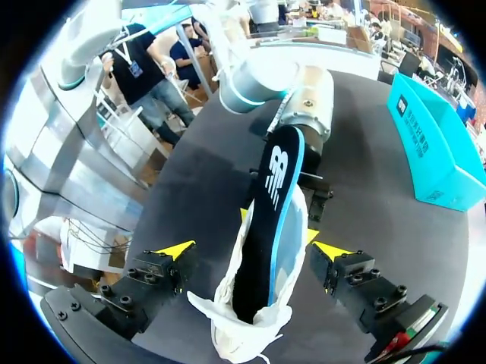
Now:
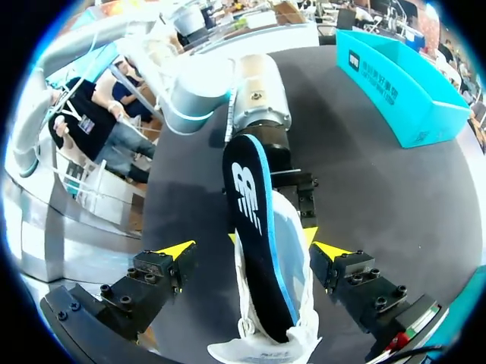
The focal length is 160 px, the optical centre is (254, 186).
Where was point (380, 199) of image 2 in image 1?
[379, 233]
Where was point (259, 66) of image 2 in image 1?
[318, 78]
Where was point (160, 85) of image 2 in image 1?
[226, 60]
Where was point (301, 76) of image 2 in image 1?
[351, 102]
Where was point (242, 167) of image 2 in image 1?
[282, 151]
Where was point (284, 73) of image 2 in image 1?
[337, 94]
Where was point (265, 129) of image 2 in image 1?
[308, 131]
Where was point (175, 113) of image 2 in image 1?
[232, 90]
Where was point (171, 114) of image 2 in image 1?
[227, 89]
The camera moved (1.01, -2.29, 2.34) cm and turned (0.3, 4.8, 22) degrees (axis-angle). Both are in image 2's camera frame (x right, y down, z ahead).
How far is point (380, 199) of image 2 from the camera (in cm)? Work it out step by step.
Match in image 1: (379, 233)
Lens distortion: too large to triangulate
Estimated depth: about 20.9 cm
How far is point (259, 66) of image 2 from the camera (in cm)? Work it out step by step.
Match in image 1: (318, 78)
Lens distortion: too large to triangulate
Estimated depth: about 23.3 cm
